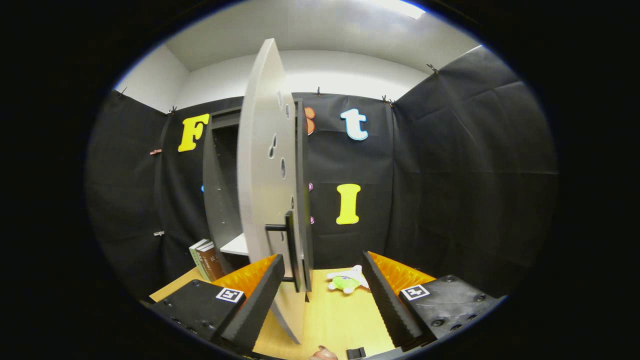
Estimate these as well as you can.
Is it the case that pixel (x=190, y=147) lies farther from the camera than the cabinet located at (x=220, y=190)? Yes.
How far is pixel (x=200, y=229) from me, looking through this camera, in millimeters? 871 millimeters.
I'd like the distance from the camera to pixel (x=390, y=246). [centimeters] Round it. 117 centimeters.
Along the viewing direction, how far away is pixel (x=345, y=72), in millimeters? 1065 millimeters.
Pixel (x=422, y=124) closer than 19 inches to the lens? No.
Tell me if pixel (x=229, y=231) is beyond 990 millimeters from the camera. No.
